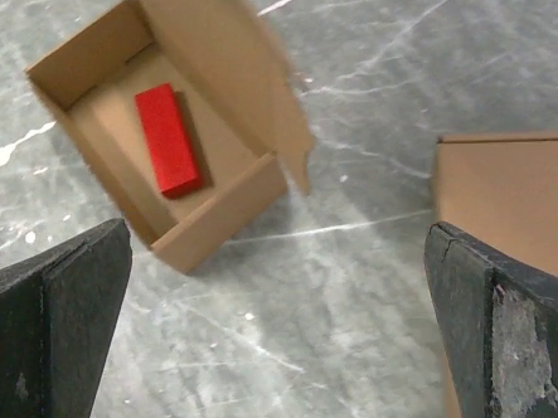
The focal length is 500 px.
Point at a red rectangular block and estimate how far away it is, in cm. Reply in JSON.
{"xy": [174, 160], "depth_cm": 34.1}
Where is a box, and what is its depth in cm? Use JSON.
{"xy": [188, 34], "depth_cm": 31.0}
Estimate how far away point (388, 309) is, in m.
0.30
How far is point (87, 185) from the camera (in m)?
0.36
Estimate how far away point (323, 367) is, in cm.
28.8
